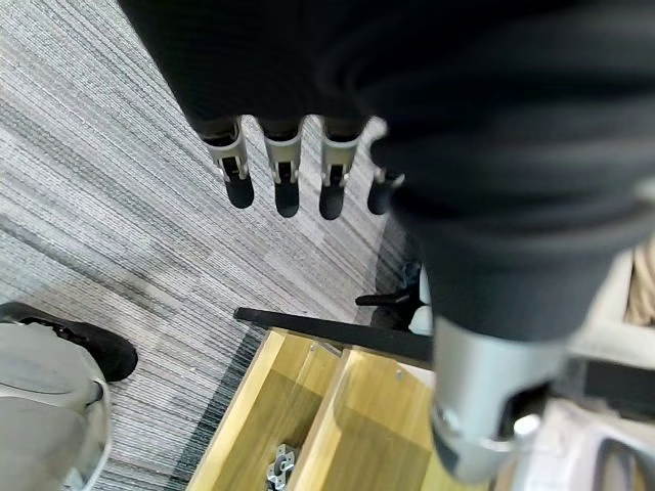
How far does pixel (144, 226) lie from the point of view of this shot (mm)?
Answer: Pixel (144, 226) appears at a camera distance of 496 mm.
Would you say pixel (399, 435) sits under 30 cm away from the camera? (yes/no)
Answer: no
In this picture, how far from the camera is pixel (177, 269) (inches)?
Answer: In this image, the depth of pixel (177, 269) is roughly 20.4 in.
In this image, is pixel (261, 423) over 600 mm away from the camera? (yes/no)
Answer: no
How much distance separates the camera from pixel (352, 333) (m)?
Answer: The depth of pixel (352, 333) is 0.322 m.
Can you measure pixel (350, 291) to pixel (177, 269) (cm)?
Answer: A straight line from pixel (350, 291) to pixel (177, 269) would be 36.8 cm long.
